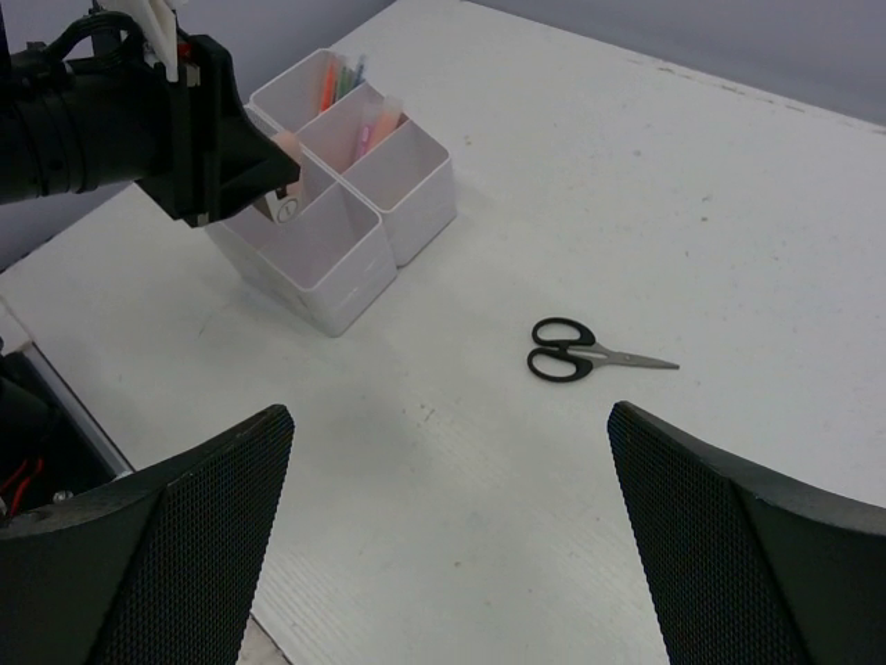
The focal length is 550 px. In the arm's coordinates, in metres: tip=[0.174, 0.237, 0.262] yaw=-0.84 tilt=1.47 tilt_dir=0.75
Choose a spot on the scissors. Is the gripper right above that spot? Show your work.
Scissors: at (579, 352)
Spot straight below the gripper: (509, 580)
Offset right in the picture ≈ 0.066 m
Offset up in the picture ≈ 0.169 m
Picture right, in the arm's axes = (cos(yaw), sin(yaw)) = (cos(-0.84), sin(-0.84)) = (0.667, -0.745)
Picture up, in the arm's axes = (-sin(yaw), cos(yaw)) = (0.745, 0.667)
Move = offset right × picture right + offset up × picture up = 0.066 × (0.667, -0.745) + 0.169 × (0.745, 0.667) = (0.170, 0.064) m
Goal = tip + move = (0.174, 0.237) + (0.170, 0.064) = (0.344, 0.301) m
Length of the move = √(0.170² + 0.064²) = 0.182 m
Lined up (within 0.02 m)? 0.182 ≥ 0.02, so no
